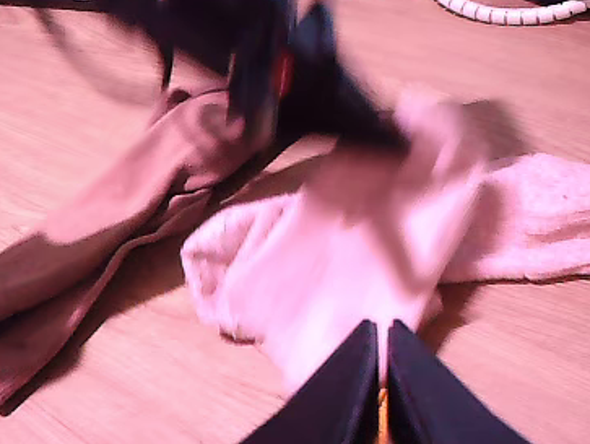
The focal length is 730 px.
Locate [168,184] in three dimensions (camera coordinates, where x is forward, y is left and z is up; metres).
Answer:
(0.449, 0.075, 0.023)

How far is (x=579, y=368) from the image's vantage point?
0.326 m

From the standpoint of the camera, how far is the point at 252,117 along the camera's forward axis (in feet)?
0.954

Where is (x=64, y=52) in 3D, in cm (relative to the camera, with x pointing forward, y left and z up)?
(65.6, 19.8, 14.7)

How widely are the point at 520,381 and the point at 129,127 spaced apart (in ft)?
1.129

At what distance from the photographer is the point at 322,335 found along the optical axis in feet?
1.205

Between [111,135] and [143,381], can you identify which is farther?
[111,135]

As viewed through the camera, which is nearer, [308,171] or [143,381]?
[143,381]

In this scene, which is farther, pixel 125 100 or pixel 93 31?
pixel 93 31

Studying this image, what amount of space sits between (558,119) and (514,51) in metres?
0.082

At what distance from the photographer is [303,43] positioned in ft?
1.053

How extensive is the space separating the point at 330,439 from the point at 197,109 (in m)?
0.406

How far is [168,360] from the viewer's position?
394 millimetres

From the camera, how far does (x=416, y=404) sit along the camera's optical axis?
0.098m

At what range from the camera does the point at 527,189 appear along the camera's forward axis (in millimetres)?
382

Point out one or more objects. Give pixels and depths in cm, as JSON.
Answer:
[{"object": "white sock", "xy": [329, 265], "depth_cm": 36.9}]

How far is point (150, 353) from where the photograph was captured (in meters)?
0.401

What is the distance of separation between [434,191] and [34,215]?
0.279 meters
